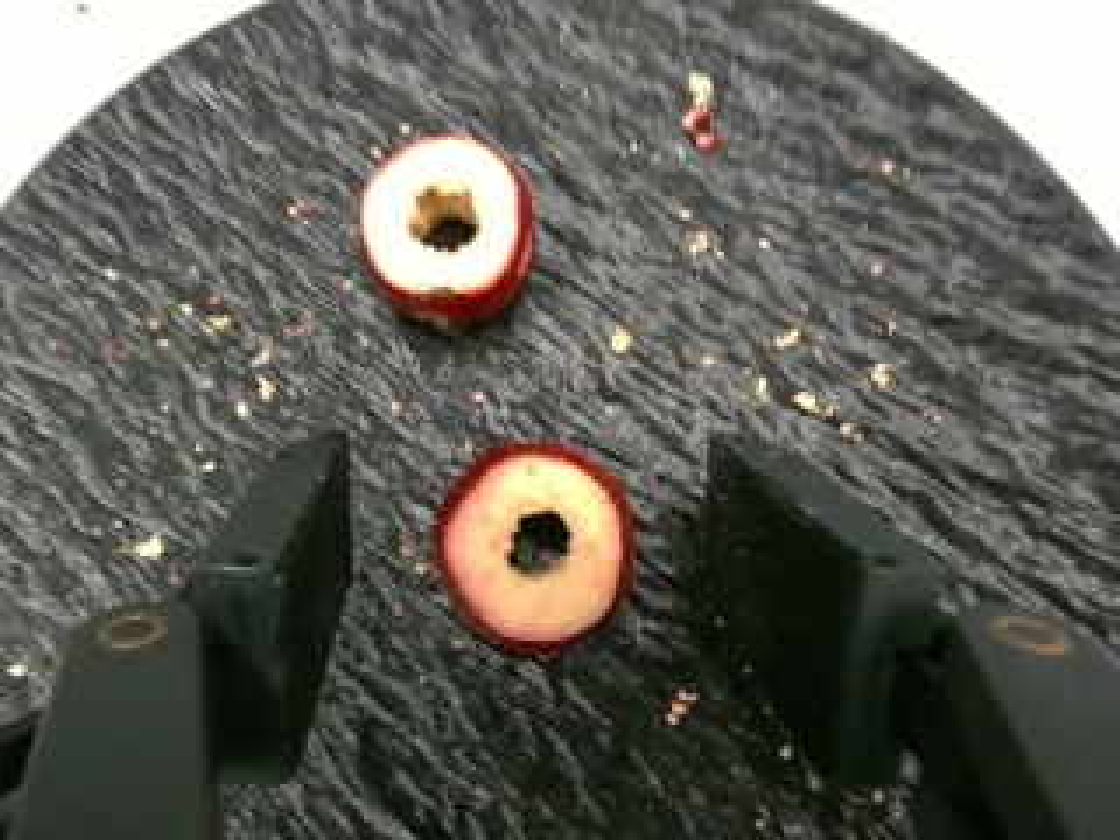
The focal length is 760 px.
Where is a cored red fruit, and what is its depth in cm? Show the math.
Location: (530, 533)
Edge pixels: (465, 475), (606, 617)
Size in pixels = √((606 − 465)² + (617 − 475)²) = 200 px
Real size ≈ 2.8 cm
Distance = focal length × real size ÷ size in pixels = 760 × 2.8 ÷ 200 = 10.6 cm
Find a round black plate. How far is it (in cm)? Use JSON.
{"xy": [89, 428], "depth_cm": 14.0}
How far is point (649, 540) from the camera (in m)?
0.125
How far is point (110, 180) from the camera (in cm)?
14.1
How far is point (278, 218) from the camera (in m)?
0.142
